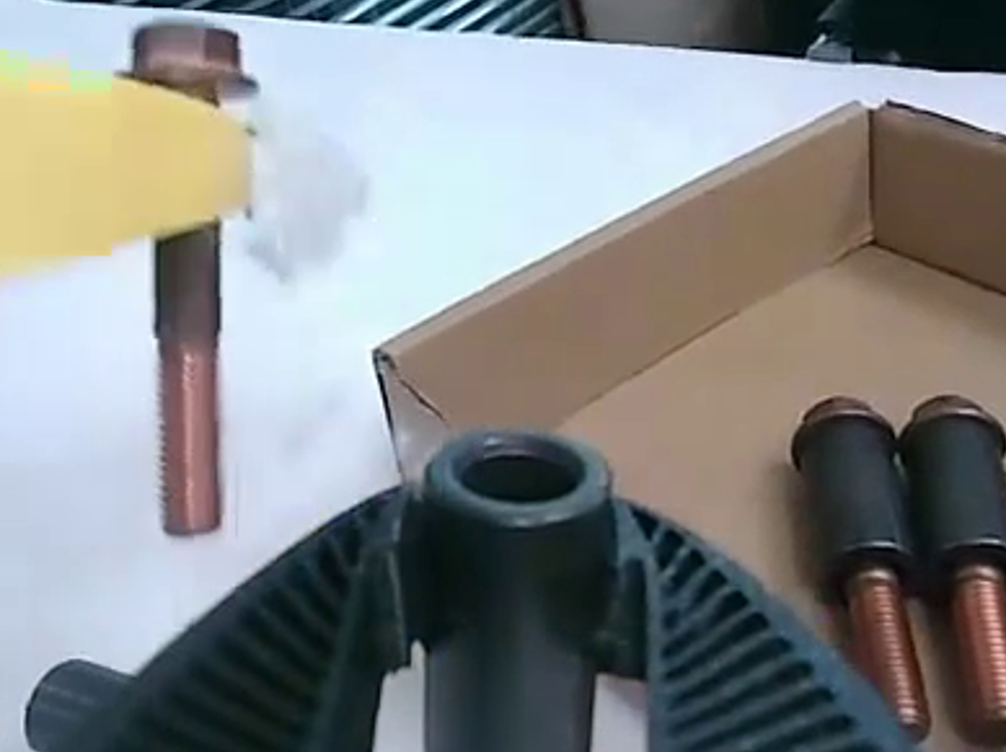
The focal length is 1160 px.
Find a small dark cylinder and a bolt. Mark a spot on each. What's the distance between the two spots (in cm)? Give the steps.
Small dark cylinder: pixel (515, 518), depth ≈ 11.1 cm
Bolt: pixel (844, 443), depth ≈ 23.3 cm
Offset across the image ≈ 6.2 cm
Depth offset = 23.3 - 11.1 = 12.2 cm
Total distance = sqrt(offset across the image^2 + depth offset^2) = sqrt(6.2^2 + 12.2^2) = 13.7 cm
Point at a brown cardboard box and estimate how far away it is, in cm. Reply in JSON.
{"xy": [890, 259], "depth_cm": 31.2}
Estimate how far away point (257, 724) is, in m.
0.09
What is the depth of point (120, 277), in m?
0.36
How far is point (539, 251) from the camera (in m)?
0.34
